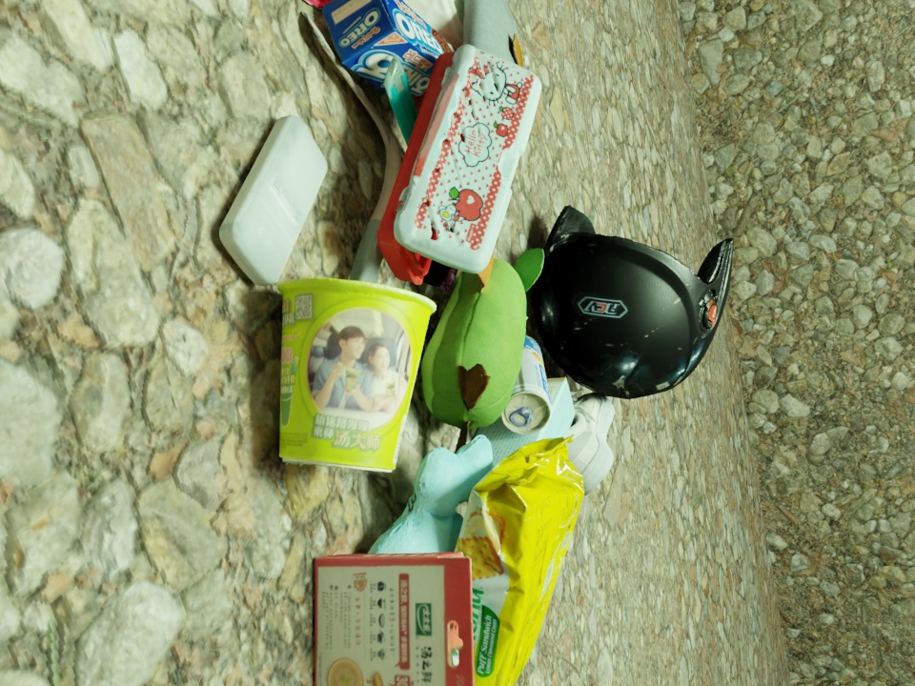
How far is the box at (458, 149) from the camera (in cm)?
72.1
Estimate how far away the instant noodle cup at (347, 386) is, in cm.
61.0
